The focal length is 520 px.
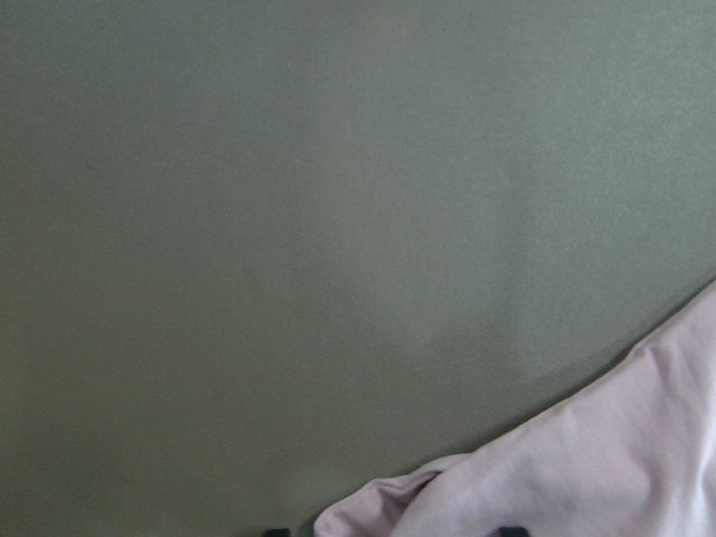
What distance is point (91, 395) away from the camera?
15.6 centimetres

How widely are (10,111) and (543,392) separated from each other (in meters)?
0.188

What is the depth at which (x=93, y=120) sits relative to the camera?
161mm

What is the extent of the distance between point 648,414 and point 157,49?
19.2cm

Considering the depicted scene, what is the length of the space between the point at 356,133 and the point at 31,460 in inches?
5.48

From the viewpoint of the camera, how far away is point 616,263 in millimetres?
168

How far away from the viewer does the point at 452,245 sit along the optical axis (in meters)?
0.166

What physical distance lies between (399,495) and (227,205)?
0.103 m

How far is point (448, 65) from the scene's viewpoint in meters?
0.170

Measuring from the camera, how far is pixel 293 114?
0.543 feet

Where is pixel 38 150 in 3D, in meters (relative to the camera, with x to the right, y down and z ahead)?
(-0.099, -0.037, 0.160)

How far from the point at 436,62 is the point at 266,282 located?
0.090 metres

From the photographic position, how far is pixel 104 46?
16.3 cm

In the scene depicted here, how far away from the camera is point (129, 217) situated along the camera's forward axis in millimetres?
160

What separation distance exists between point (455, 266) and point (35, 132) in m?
0.137

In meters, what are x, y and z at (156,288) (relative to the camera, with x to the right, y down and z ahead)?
(-0.062, 0.005, 0.159)

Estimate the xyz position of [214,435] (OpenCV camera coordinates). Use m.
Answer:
(-0.044, 0.050, 0.157)

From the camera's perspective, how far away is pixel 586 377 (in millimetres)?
166
